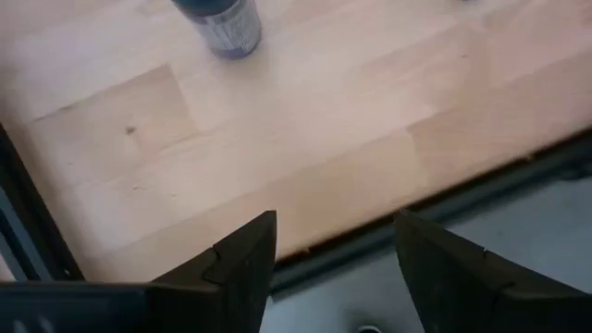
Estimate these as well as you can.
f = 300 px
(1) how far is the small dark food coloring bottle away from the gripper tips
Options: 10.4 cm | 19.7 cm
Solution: 10.4 cm
